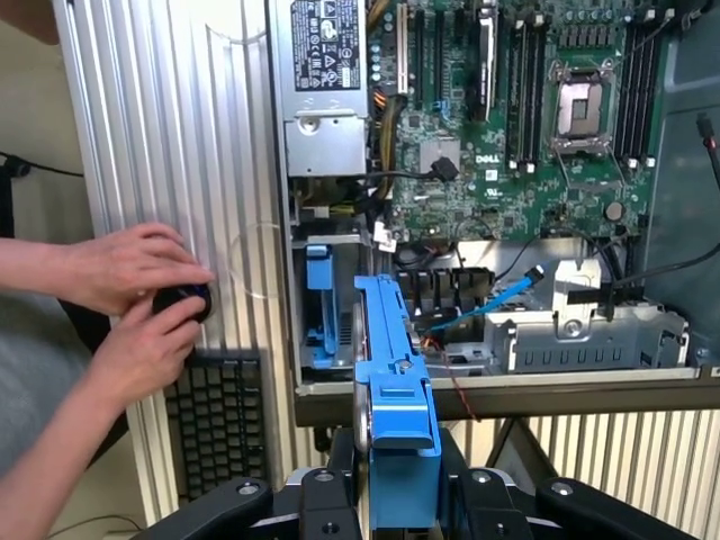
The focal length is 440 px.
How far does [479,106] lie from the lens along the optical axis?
1.382ft

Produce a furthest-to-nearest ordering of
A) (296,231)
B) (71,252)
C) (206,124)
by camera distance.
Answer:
(206,124)
(71,252)
(296,231)

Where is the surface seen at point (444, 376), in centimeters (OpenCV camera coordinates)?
(8.0, 9.4, 41.1)

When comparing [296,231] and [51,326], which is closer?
[296,231]

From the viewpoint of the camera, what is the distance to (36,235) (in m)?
1.398

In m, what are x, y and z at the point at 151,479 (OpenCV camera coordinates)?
(-0.293, 0.288, 0.617)

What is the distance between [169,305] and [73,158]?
1143 mm

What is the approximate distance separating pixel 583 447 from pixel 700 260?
1.091 ft

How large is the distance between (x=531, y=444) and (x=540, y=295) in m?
0.157

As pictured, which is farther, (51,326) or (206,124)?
(51,326)

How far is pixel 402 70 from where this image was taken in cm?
46.3

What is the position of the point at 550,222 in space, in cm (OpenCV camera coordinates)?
(22.6, -6.3, 52.0)

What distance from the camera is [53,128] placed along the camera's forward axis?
1.328 meters

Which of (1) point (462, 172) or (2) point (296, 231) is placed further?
(1) point (462, 172)

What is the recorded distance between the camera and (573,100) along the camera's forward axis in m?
0.484

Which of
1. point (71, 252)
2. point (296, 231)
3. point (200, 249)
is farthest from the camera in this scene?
point (200, 249)

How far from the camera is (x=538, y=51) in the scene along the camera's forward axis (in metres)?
0.469

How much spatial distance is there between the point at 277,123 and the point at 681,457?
0.715 meters

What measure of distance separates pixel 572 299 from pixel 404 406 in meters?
0.370

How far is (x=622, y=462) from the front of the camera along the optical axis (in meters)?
0.634

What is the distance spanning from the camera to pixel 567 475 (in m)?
0.636

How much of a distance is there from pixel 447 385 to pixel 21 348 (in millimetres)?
532

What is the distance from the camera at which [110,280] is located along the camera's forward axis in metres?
0.468
